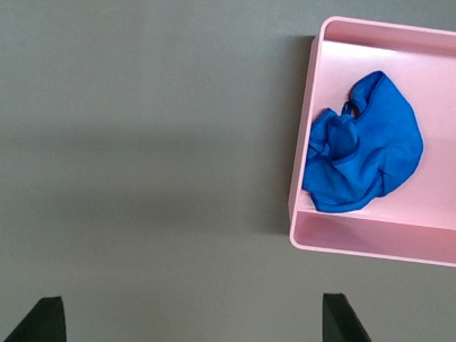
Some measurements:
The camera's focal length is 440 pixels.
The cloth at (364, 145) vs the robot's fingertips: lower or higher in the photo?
Higher

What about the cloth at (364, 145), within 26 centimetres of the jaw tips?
No

